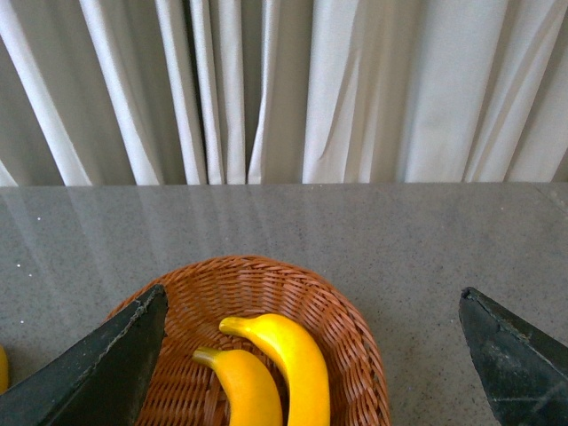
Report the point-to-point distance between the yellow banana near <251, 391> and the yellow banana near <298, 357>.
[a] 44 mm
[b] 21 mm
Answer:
[a] 44 mm
